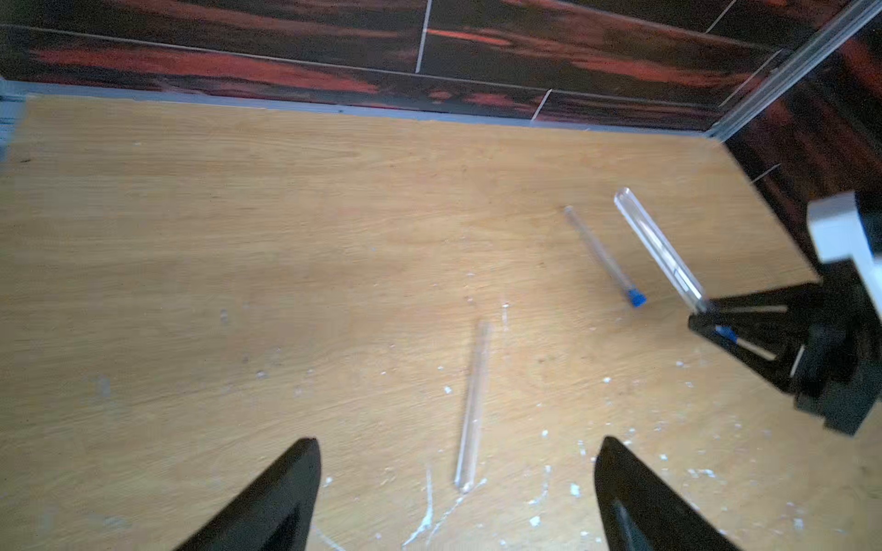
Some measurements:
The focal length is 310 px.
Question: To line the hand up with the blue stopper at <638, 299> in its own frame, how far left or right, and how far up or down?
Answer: Right 24.7 centimetres and down 11.9 centimetres

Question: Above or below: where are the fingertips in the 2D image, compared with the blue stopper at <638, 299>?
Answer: Below

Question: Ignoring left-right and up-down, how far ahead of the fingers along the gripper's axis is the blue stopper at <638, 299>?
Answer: 29.1 centimetres

